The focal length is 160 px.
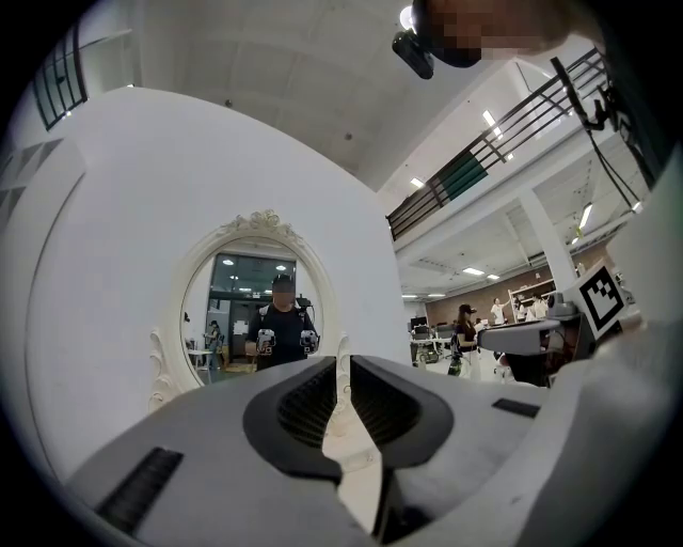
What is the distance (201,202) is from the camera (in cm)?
45.9

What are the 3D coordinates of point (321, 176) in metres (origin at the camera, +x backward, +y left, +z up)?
(-0.826, 0.115, 0.556)

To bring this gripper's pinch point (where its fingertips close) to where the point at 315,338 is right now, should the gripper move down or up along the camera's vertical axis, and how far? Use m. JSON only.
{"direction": "down", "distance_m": 0.165}

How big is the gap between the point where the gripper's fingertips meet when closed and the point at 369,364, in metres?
0.023

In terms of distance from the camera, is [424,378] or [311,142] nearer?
[424,378]

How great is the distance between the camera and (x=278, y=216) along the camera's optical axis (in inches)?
21.63

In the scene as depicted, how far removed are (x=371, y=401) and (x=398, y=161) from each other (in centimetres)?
500.1

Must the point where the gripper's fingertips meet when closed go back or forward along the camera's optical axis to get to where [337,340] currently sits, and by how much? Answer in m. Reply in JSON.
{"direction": "forward", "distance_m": 0.415}

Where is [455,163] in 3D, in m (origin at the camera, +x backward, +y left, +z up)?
(-2.250, -2.088, 2.044)

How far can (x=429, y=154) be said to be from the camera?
11.720 ft

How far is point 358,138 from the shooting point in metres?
3.596

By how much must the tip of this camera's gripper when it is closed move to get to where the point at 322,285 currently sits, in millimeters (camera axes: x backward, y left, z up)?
(-468, 78, 12)

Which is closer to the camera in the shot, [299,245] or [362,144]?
[299,245]

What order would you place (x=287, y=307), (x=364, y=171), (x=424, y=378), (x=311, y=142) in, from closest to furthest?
(x=424, y=378) < (x=287, y=307) < (x=311, y=142) < (x=364, y=171)

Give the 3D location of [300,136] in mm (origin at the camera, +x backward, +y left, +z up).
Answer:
(-3531, 1141, 3806)

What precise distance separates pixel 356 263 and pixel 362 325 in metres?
0.274

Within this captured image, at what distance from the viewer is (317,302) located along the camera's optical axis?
1.874 feet

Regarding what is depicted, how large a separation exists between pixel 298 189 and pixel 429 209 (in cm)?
283.7

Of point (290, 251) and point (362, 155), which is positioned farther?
point (362, 155)

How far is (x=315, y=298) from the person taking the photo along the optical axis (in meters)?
0.575

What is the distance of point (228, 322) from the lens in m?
0.447

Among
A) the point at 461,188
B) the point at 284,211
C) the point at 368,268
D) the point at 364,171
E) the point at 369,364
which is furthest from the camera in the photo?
the point at 364,171

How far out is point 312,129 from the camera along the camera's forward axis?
3.360 m

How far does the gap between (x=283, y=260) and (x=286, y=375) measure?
540 mm

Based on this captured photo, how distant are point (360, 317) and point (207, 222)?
676 mm

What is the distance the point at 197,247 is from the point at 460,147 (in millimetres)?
5772

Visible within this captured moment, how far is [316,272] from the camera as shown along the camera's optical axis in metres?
0.580
